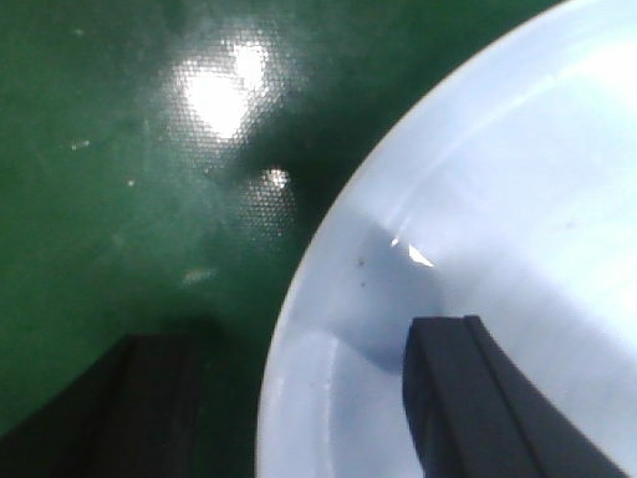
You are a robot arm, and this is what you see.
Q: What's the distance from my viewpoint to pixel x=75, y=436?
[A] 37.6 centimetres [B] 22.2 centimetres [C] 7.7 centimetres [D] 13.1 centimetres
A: [C] 7.7 centimetres
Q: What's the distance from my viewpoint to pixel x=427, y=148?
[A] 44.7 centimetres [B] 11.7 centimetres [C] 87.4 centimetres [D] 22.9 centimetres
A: [B] 11.7 centimetres
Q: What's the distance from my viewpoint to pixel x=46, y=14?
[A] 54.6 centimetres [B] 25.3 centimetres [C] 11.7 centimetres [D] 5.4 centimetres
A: [C] 11.7 centimetres
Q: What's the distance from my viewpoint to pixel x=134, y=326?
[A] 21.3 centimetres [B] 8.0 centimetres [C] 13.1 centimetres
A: [C] 13.1 centimetres
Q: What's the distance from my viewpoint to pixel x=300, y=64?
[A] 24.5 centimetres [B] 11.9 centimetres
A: [B] 11.9 centimetres
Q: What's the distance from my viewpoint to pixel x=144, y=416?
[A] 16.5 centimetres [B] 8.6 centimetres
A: [B] 8.6 centimetres
